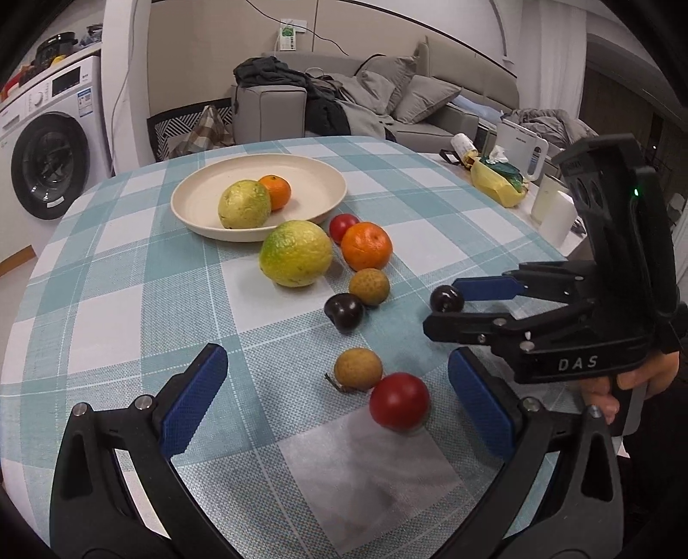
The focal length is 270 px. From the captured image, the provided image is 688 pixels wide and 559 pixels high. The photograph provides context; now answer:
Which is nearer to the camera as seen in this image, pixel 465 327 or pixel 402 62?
pixel 465 327

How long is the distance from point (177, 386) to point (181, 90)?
170.3 centimetres

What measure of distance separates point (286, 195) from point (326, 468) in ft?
0.789

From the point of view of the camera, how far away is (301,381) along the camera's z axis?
0.146m

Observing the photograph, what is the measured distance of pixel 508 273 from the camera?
173 mm

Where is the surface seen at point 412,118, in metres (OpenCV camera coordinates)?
(0.438, -0.873, 1.310)

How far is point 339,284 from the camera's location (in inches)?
8.17

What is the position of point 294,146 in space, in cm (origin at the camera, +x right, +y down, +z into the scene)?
(-8.1, -23.6, 46.3)

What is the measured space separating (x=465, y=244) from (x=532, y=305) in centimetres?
10.3

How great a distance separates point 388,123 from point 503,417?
1.362 m

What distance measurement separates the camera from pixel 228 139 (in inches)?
53.18

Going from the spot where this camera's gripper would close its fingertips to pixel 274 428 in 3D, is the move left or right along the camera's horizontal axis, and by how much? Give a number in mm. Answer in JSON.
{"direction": "left", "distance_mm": 33}

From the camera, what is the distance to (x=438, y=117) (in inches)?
55.43

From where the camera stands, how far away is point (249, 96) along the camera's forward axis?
86.2 centimetres

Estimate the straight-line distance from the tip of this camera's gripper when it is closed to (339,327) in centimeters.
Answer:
3.5

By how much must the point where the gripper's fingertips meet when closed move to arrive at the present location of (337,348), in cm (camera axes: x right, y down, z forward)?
(0.1, 1.6, 3.4)

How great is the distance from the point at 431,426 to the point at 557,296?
0.417 ft

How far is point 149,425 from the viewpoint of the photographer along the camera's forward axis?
0.053 meters

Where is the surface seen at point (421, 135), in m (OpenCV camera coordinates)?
(0.444, -0.704, 1.209)

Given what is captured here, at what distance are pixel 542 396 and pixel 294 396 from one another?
0.598 ft

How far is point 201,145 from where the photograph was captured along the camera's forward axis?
121.2cm

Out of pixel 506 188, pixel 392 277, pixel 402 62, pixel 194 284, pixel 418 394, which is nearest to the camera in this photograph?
pixel 418 394

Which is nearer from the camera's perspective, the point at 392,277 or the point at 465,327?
the point at 465,327

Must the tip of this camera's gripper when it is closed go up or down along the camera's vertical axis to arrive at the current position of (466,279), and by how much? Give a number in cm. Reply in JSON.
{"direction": "up", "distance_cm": 2.7}

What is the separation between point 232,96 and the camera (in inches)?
48.20

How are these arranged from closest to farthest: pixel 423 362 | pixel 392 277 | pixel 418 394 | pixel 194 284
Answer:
pixel 418 394, pixel 423 362, pixel 194 284, pixel 392 277

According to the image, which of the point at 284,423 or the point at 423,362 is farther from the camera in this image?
the point at 423,362
